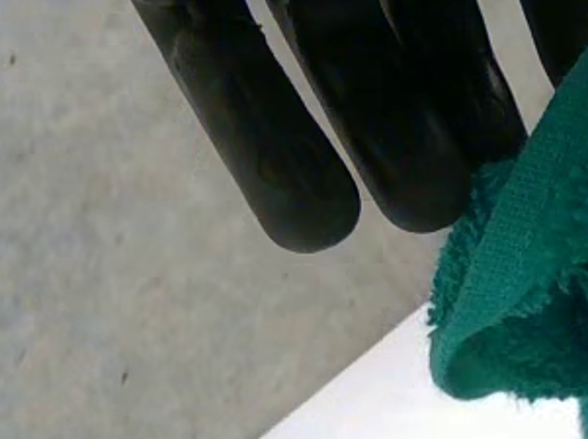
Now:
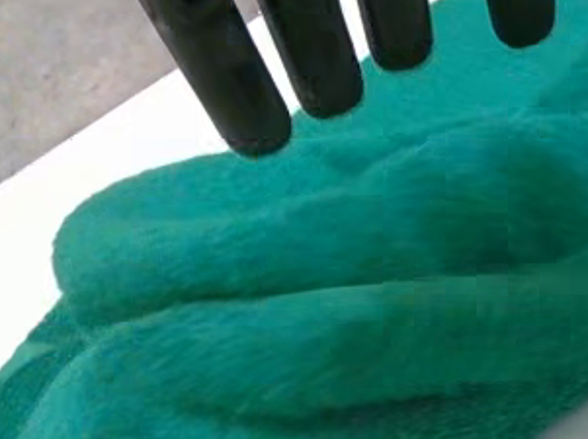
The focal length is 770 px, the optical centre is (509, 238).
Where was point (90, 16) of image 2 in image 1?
[276, 310]
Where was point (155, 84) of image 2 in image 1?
[341, 376]
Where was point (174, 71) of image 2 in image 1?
[360, 358]
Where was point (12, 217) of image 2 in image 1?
out of view
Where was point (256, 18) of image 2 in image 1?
hidden
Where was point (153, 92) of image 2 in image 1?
[340, 386]
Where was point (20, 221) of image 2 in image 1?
out of view
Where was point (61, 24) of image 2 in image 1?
[247, 322]
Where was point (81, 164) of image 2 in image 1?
out of view
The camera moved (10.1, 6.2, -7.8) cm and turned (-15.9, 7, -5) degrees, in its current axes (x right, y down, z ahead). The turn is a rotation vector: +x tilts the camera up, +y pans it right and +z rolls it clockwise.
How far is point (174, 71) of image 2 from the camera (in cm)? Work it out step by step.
In image 1: (360, 358)
Lens distortion: small
Without the rotation = (360, 358) rotated by (15.9, -7, 5) degrees = (259, 125)
Disparity in x = 259 - 174 = 85 px
Pixels from centre = 259 - 509 = -250 px
Depth = (focal length * move right - pixels from centre * move ahead) / disparity = (770 * 10.1 - (-250) * (-7.8)) / 85 = (7777 - 1950) / 85 = 5827 / 85 = 68.6 cm
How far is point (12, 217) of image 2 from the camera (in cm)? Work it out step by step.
In image 1: out of view, so can't triangulate
Depth by eye ≈ 56.6 cm
